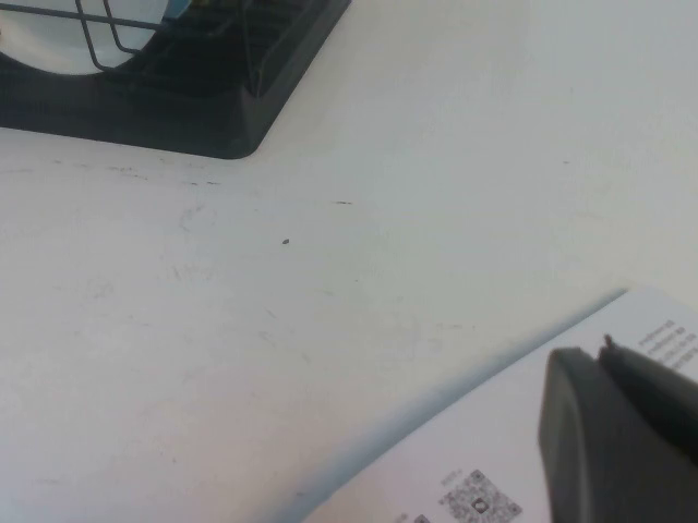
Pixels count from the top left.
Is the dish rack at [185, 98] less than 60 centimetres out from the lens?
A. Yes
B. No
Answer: A
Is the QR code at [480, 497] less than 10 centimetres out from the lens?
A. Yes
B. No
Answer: B
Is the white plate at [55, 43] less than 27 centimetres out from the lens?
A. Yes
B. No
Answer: B
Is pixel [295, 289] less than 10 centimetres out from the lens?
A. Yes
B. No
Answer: B
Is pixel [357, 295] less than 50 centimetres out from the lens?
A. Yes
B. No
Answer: A
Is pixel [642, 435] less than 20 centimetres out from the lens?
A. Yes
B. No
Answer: A
